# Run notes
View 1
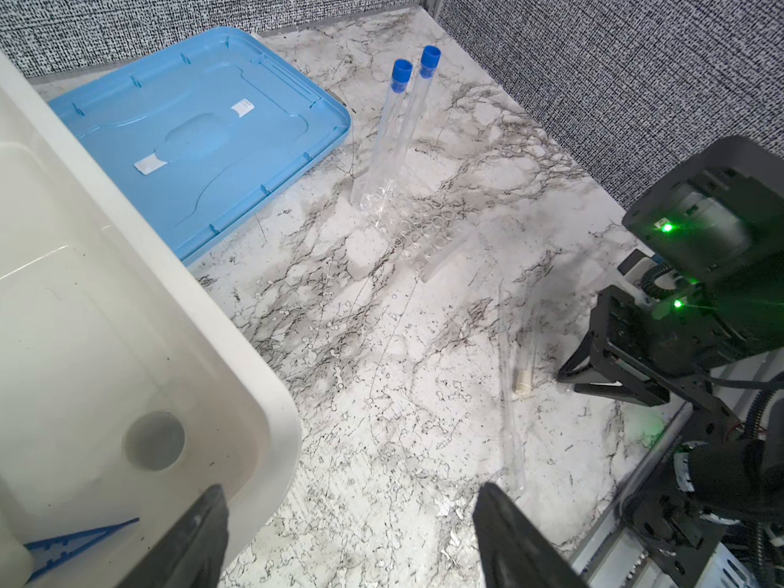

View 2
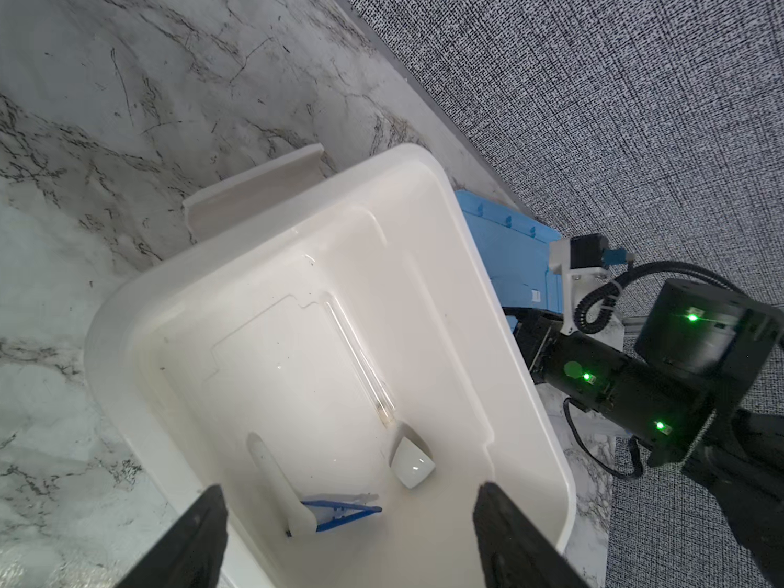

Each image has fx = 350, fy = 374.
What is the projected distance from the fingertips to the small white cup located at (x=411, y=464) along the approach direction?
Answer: ~21.4 centimetres
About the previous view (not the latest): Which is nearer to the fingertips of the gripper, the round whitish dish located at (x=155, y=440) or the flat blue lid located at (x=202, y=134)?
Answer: the round whitish dish
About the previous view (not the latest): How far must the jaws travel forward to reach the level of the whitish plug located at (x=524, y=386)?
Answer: ~22.0 centimetres
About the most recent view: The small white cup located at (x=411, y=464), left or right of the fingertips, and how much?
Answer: 7.3 centimetres right
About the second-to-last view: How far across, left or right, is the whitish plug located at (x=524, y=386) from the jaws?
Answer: 18.1 centimetres right
